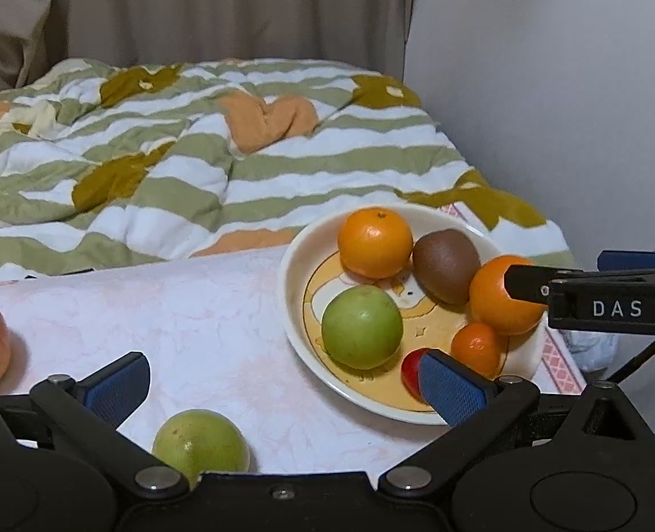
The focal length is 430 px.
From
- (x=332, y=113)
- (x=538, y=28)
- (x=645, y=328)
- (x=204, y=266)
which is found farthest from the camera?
(x=332, y=113)

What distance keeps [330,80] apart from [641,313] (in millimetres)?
1023

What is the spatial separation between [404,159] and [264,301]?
1.878 ft

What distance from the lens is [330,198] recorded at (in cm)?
68.7

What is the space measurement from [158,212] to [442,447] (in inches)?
22.68

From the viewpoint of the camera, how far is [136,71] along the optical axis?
39.50 inches

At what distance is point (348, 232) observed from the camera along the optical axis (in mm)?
318

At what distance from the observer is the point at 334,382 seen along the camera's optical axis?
0.237 m

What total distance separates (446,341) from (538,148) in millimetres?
696

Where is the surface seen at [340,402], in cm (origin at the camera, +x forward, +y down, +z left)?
(26.5, 8.8, -0.9)

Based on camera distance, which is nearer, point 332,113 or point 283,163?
point 283,163

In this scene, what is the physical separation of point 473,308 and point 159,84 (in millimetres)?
1034

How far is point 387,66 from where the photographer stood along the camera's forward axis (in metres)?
1.293

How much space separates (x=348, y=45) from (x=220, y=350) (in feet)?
4.365

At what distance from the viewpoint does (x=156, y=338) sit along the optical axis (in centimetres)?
28.0

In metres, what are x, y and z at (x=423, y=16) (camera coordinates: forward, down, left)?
(1.084, -0.729, -0.302)

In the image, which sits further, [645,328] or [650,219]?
[650,219]

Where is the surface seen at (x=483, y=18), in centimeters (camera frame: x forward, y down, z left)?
(85.3, -58.7, -39.0)

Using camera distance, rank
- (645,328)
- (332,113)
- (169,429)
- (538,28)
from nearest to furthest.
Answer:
1. (645,328)
2. (169,429)
3. (538,28)
4. (332,113)

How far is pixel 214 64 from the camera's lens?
1.085 meters

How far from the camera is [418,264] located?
32.3 cm

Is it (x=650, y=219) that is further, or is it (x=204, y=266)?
(x=650, y=219)

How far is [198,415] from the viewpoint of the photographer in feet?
0.659
